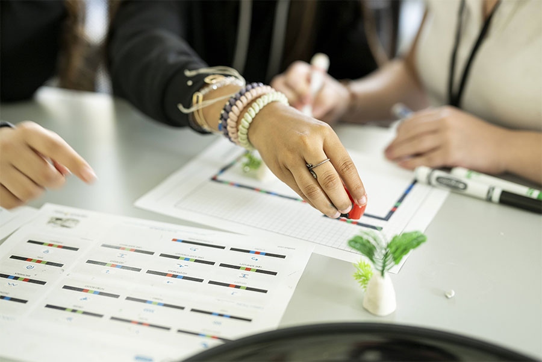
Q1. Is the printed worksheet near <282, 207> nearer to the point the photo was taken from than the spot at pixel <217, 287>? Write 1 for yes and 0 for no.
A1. 0

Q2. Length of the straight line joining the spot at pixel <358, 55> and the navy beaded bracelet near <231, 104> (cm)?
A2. 43.9 centimeters

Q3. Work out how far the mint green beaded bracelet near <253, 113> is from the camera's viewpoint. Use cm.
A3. 77.5 centimeters

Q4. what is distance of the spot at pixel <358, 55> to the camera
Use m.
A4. 1.179 meters

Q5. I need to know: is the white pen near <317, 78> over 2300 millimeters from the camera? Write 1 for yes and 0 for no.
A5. 0

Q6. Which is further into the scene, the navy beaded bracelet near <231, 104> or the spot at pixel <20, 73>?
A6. The spot at pixel <20, 73>

